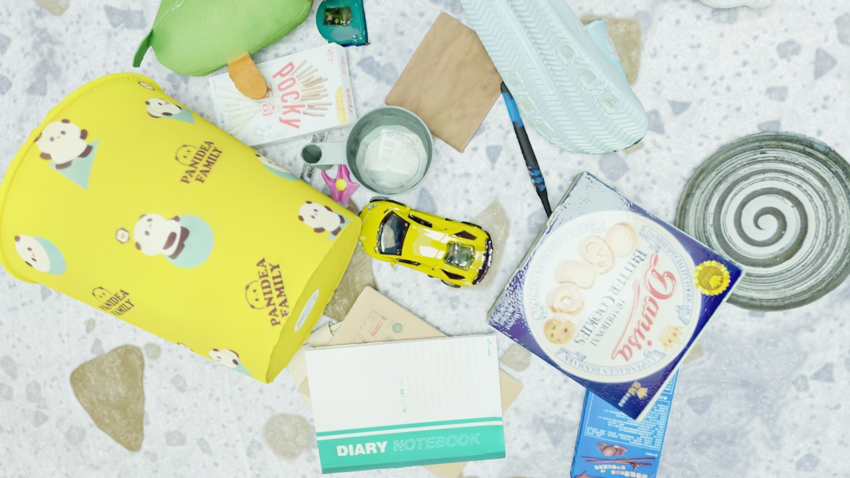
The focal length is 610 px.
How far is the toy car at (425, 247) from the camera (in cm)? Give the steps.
Opposite edges: (358, 215), (492, 255)
Physical span: about 15.0 cm
Span in the image = sqrt((492 - 358)^2 + (255 - 215)^2) = 140 px
Depth = focal length * physical span / span in the image = 610 * 15.0 / 140 = 65.4 cm
